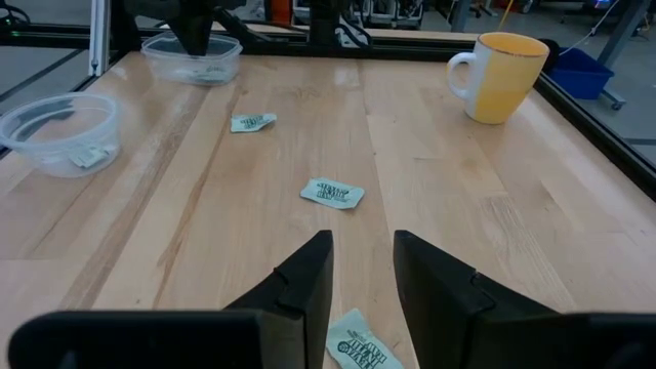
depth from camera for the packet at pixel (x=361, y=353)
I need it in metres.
Depth: 0.224 m.
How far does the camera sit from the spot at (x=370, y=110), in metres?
Roughly 0.485 m from the viewpoint.
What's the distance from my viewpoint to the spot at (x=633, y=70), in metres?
Its depth is about 3.234 m.
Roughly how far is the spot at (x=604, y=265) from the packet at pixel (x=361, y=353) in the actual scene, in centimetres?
roughly 23.5 cm
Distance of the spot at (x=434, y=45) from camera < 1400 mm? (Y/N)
Y
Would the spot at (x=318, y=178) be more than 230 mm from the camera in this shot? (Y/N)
Y
